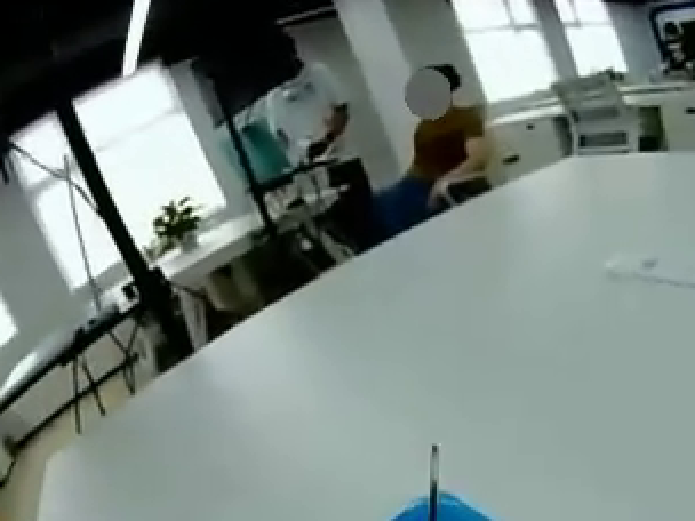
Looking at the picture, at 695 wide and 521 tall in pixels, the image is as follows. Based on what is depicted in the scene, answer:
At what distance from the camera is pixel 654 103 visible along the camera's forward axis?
7.048 ft

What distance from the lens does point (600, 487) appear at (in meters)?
0.18

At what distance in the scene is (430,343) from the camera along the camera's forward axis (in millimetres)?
395

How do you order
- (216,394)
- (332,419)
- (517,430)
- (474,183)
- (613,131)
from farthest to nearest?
(613,131) > (474,183) > (216,394) > (332,419) > (517,430)

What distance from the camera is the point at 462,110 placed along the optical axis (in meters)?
2.21

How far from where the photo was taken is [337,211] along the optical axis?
243.9 centimetres

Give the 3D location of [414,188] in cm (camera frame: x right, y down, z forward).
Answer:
(29.5, -33.3, 217.5)

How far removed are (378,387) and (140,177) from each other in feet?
14.16

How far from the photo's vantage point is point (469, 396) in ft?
0.99

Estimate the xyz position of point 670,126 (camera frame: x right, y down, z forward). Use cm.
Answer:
(163.0, -82.9, 209.3)

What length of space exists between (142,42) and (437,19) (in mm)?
2522

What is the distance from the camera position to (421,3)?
3.74m

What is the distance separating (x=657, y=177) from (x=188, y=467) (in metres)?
0.76

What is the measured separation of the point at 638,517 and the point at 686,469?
3.8 centimetres

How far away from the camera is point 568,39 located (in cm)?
547.0

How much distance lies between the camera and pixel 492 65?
496.3 centimetres

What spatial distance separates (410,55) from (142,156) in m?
2.45

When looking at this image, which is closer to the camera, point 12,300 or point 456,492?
point 456,492

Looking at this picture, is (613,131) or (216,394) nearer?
(216,394)

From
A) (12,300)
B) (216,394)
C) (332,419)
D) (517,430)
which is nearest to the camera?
(517,430)

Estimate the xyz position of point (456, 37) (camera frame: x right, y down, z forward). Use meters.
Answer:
(0.858, -2.043, 3.931)

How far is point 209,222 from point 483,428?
4390 millimetres

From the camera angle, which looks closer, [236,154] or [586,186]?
[586,186]
